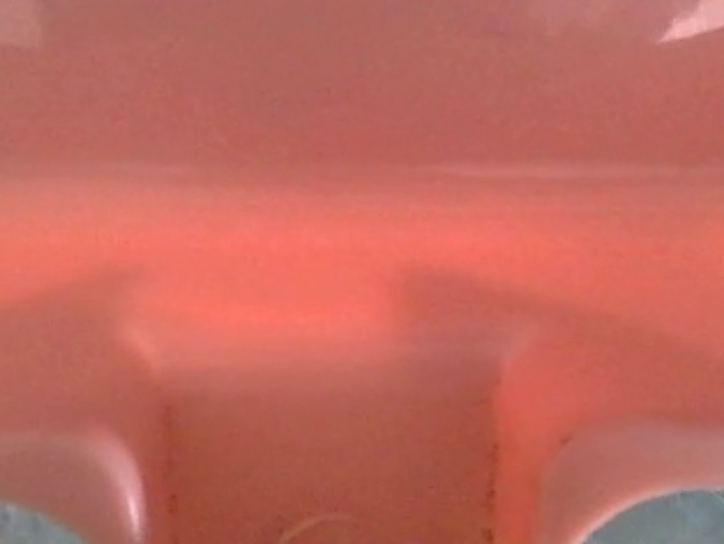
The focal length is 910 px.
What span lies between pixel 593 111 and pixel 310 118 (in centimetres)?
2.4

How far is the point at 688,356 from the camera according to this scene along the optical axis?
2.48 inches

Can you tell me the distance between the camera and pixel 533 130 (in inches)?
3.10

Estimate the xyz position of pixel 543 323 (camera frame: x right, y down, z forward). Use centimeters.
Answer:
(1.2, 0.4, 6.3)

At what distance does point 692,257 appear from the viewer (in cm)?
7.1

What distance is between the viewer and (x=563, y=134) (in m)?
0.079

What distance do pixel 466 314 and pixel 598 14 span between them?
0.032 meters

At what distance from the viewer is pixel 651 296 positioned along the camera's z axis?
6.7cm

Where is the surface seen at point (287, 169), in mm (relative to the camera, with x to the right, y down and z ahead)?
(-6, -9, 77)

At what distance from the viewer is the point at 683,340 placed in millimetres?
64

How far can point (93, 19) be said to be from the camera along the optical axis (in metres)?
0.076

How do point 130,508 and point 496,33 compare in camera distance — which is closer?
point 130,508

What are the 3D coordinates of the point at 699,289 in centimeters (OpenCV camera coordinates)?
(2.5, 0.1, 6.8)

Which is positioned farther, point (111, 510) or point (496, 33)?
point (496, 33)

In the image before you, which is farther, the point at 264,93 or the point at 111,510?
the point at 264,93

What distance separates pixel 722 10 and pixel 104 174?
55 millimetres

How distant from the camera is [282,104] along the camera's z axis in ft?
0.254

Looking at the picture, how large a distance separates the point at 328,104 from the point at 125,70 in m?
0.018

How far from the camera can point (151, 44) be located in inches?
3.02
